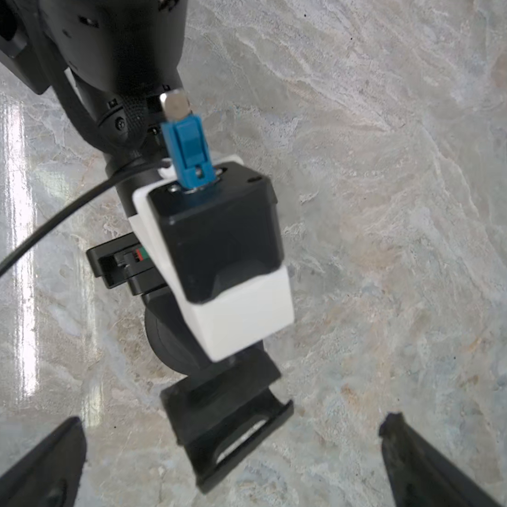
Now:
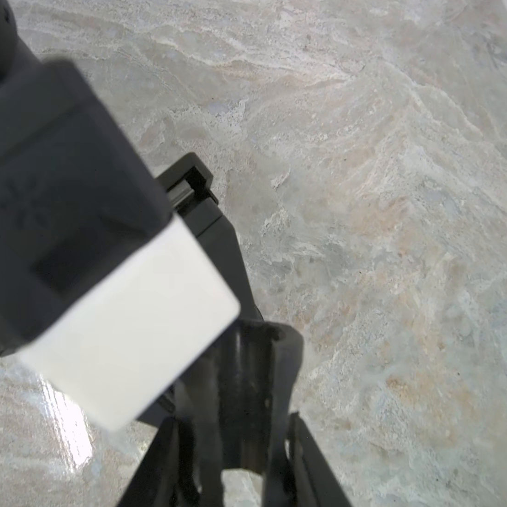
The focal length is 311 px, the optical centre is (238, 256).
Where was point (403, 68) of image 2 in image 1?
[435, 137]
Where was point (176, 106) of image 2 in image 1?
[240, 104]
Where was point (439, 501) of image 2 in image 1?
[353, 490]
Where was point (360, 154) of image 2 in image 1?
[378, 198]
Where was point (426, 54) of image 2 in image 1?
[456, 132]
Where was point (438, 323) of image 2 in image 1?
[396, 355]
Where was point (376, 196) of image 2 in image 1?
[379, 237]
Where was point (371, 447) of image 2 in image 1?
[315, 434]
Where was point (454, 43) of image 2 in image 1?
[482, 130]
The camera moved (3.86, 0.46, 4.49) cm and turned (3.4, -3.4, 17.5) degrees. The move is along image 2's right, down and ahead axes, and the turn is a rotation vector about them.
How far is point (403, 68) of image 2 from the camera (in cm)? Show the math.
In image 1: (435, 137)
Lens distortion: small, but non-square pixels can throw off triangulation
Depth by eye ≈ 34.4 cm
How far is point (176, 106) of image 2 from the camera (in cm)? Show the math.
In image 1: (240, 104)
Lens distortion: small, but non-square pixels can throw off triangulation
Depth by eye ≈ 30.2 cm
